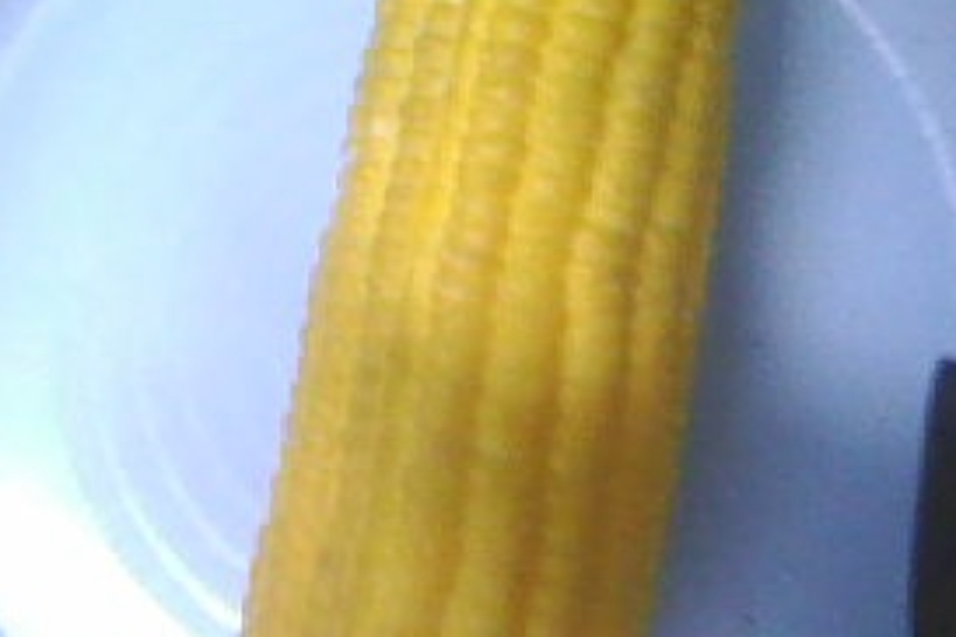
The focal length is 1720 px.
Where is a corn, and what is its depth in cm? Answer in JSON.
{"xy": [449, 596], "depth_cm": 20.3}
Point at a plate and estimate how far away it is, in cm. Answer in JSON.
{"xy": [71, 159], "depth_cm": 26.3}
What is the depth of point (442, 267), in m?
0.206
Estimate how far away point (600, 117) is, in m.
0.203
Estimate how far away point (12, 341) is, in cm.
25.9
